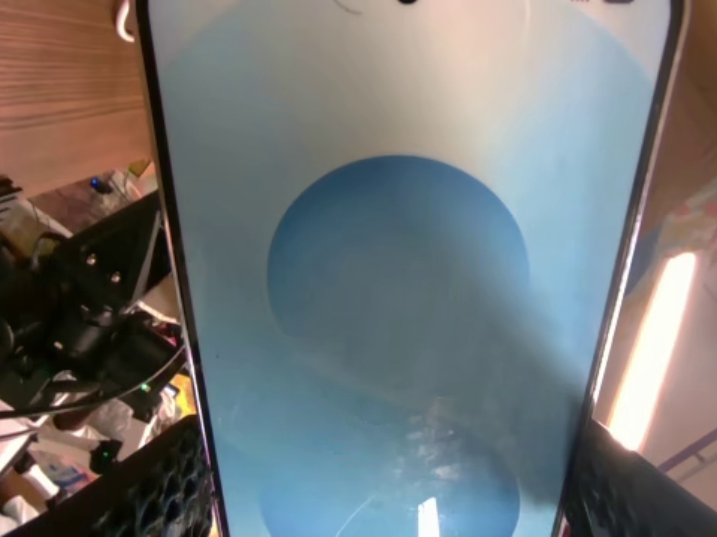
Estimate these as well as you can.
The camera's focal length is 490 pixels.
<question>Estimate how far from the lens the spot at pixel [674, 440] is. Answer in a sentence.</question>
<answer>It's roughly 2222 millimeters from the lens.</answer>
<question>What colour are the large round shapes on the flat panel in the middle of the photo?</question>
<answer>The large round shapes are blue.</answer>
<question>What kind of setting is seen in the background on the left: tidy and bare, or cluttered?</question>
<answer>A cluttered indoor space</answer>
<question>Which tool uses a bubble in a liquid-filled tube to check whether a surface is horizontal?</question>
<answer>A spirit level</answer>
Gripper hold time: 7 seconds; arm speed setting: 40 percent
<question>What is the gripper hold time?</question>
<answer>7 seconds</answer>
<question>depth of the spot at pixel [535, 402]
Tell me briefly.</question>
<answer>Around 81 millimeters.</answer>
<question>How far is the spot at pixel [481, 399] from me, looking through this camera? Tell me briefly.</question>
<answer>Estimated at 82 millimeters.</answer>
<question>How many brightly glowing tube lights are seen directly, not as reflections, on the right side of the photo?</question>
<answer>One</answer>
<question>Give the depth of the phone at [390, 269] relative to the camera. Answer in a sentence.</question>
<answer>It's about 75 millimeters away.</answer>
